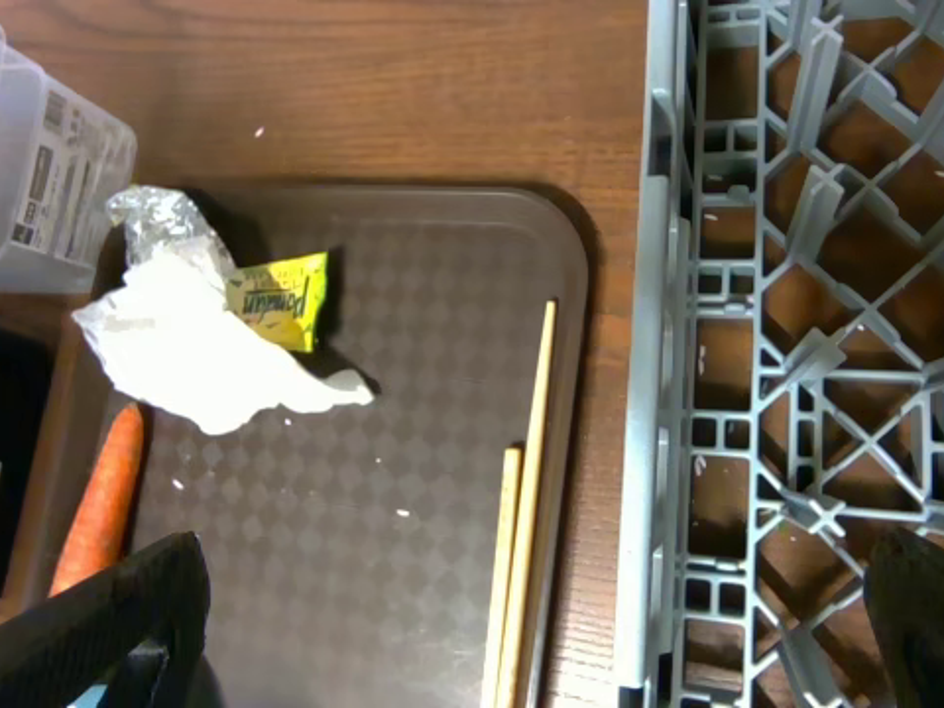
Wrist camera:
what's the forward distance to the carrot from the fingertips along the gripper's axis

Still 0.195 m.

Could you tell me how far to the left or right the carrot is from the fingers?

Approximately 0.241 m to the left.

